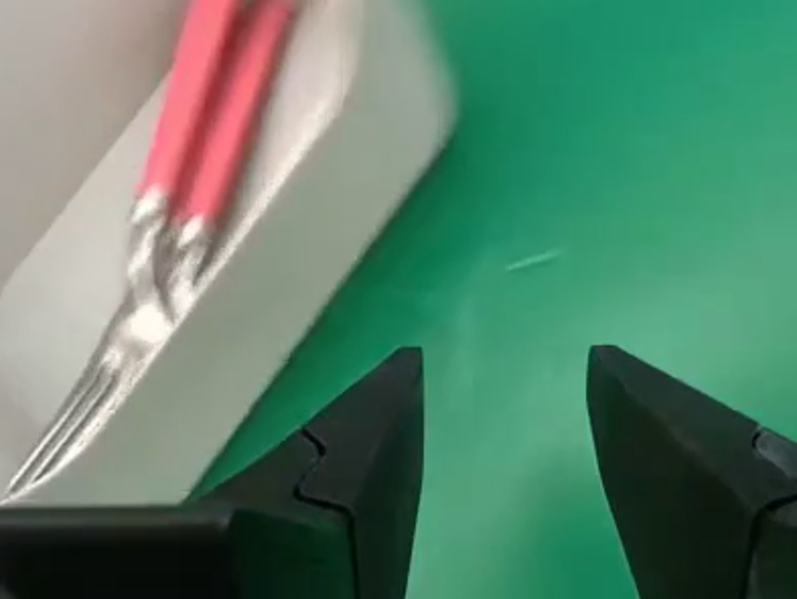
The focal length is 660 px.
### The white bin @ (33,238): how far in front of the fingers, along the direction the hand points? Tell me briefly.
Something like 16.1 centimetres.

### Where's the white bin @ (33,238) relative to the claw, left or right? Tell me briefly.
The answer is left.

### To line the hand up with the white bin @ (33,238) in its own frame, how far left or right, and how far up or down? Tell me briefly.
You'd move 18.2 centimetres left and 2.8 centimetres down.

